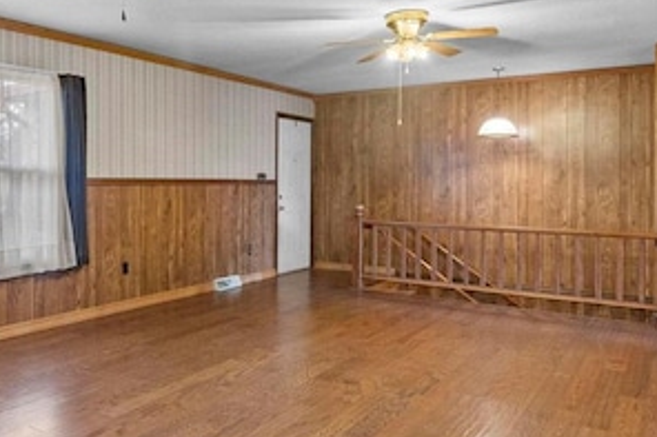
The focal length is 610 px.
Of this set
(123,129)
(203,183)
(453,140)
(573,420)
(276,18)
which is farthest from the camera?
(453,140)

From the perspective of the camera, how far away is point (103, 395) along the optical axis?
3.33 meters

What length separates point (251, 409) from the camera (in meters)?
3.29

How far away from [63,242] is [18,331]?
80cm

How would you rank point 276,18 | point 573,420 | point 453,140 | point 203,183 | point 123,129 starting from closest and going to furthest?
point 573,420, point 276,18, point 123,129, point 203,183, point 453,140

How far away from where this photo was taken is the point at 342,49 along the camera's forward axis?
231 inches

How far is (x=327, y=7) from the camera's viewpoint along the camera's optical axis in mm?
4411

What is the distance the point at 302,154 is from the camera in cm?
869

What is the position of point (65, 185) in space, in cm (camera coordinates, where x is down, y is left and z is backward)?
(-28, 225, -483)

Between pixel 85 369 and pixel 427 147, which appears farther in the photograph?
pixel 427 147

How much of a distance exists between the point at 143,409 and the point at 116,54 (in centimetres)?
355

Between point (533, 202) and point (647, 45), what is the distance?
227 cm

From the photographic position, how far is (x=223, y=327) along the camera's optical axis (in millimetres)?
5060

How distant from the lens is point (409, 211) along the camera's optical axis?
8.42 metres

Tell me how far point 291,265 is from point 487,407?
5.02 meters

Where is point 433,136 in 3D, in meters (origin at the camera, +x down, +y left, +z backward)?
(-1.07, -1.25, -8.18)

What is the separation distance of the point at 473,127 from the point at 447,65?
50.7 inches

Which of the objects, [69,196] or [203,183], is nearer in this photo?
[69,196]

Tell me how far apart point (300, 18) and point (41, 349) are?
316 cm

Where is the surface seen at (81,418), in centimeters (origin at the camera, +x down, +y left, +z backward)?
(103, 129, -300)

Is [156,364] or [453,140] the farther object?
[453,140]

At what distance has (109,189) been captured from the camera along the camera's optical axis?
540 centimetres

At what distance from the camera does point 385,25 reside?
16.2 feet
